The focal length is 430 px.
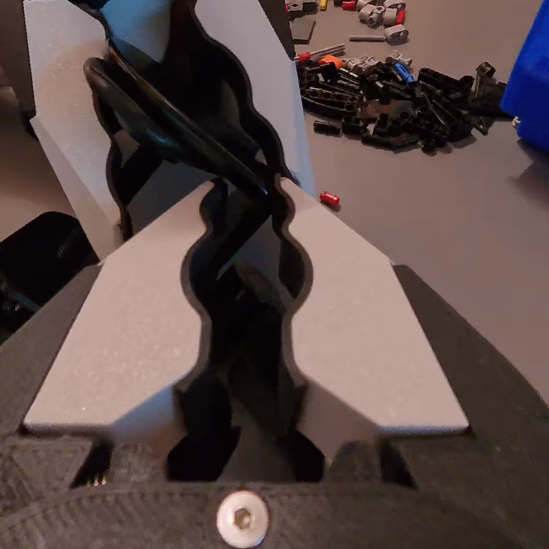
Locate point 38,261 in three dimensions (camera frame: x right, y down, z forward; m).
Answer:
(-0.082, -0.006, 0.145)

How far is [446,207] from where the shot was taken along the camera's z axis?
0.721ft

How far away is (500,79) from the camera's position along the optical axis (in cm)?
26.6

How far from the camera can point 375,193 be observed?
227 millimetres

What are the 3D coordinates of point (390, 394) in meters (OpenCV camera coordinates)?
(0.018, 0.018, 0.072)

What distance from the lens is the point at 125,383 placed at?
0.07m

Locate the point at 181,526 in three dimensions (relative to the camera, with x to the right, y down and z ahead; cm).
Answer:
(-1.1, 2.8, 5.2)

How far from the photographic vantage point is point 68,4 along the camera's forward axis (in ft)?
0.43

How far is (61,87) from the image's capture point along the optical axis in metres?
0.13

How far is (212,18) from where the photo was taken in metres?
0.14

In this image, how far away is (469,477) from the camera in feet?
0.21

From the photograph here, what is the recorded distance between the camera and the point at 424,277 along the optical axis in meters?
0.20
